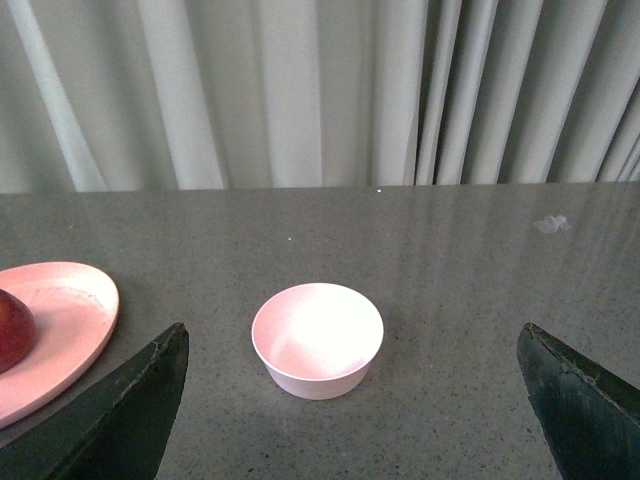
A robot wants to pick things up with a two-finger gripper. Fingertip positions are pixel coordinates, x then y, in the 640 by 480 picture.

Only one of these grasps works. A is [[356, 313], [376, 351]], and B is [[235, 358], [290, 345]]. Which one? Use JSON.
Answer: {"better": "B", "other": "too_narrow"}

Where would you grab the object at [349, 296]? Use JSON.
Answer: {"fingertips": [[340, 336], [391, 325]]}

